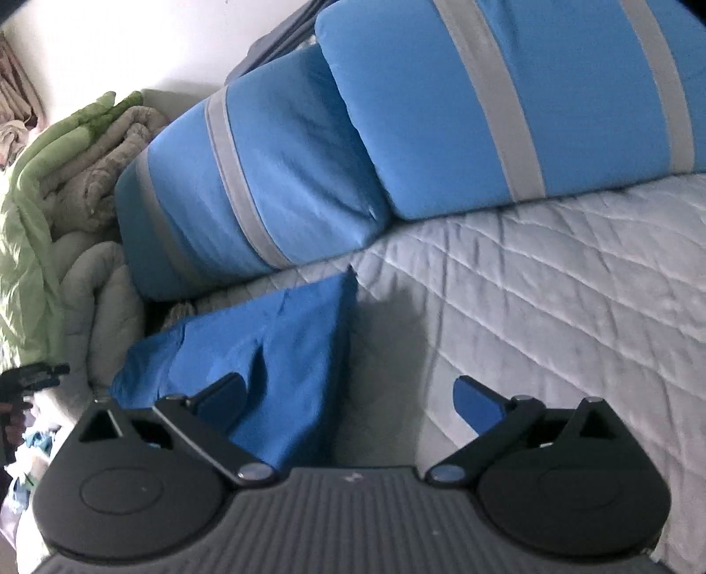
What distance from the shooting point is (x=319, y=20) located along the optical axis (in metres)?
0.313

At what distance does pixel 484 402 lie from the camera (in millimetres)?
101

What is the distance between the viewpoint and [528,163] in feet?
0.967

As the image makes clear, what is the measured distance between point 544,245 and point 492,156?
110 mm

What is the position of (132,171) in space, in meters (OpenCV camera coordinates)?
(-0.431, -0.250, 0.509)

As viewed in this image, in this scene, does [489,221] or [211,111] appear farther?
[211,111]

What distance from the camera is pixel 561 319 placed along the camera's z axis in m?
0.233

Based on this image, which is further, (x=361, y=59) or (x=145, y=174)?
(x=145, y=174)

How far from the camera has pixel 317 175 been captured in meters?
0.400

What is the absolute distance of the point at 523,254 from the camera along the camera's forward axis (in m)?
0.301

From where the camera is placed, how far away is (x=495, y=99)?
270mm

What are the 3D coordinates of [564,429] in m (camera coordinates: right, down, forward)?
(0.053, 0.033, 0.065)

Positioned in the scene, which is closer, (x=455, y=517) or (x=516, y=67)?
(x=455, y=517)

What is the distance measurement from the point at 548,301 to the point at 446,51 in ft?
0.896

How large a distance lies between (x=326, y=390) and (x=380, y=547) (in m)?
0.218

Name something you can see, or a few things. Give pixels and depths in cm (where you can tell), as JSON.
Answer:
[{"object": "green quilt", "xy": [22, 199]}, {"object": "garment", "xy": [274, 345], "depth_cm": 30.2}]

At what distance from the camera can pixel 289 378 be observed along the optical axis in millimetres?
272

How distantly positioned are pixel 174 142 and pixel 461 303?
1.659ft
